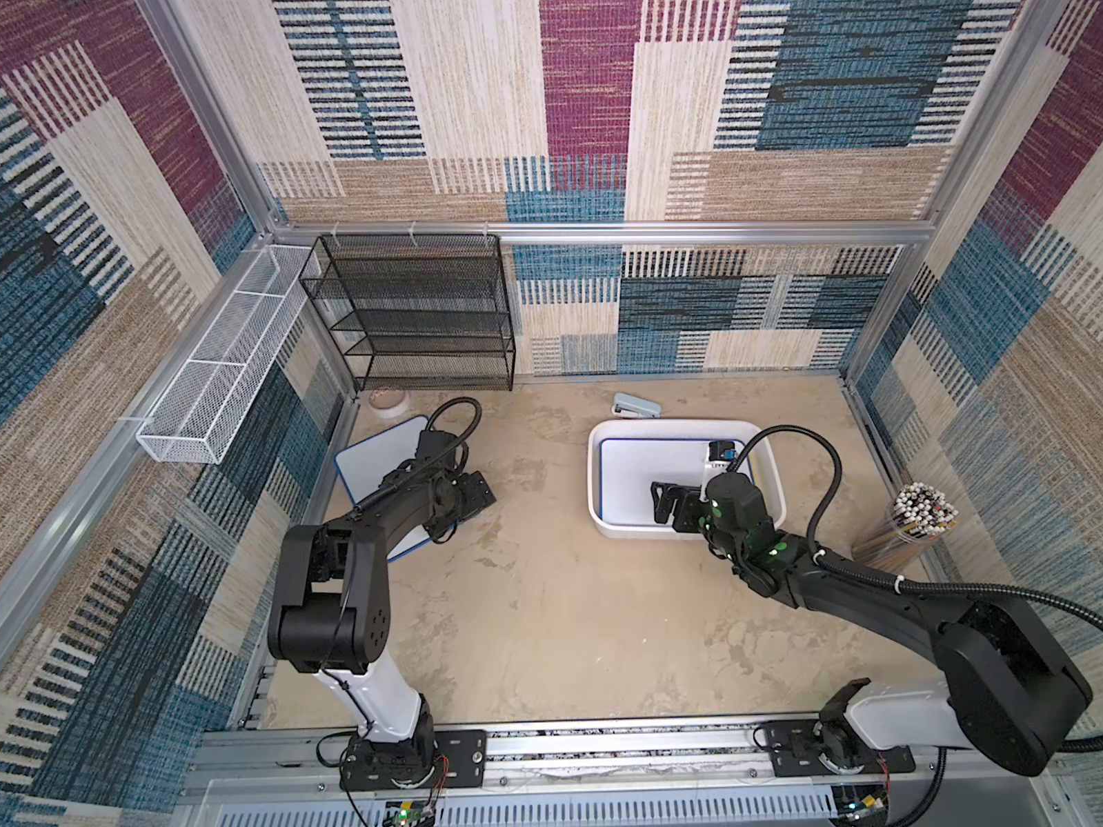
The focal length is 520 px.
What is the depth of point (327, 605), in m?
0.490
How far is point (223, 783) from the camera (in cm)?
73.8
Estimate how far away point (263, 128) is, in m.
0.829
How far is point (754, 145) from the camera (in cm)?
86.7
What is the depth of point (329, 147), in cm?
84.7
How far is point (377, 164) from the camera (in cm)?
87.1
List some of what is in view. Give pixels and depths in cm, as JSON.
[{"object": "aluminium front rail", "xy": [590, 761], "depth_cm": 75.8}, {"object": "cup of pencils", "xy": [917, 514], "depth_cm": 78.9}, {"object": "white wire mesh basket", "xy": [196, 416], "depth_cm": 71.6}, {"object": "tape roll", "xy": [383, 401], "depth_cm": 119.2}, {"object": "black wire mesh shelf", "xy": [405, 312], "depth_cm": 111.8}]
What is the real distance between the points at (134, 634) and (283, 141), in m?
0.754
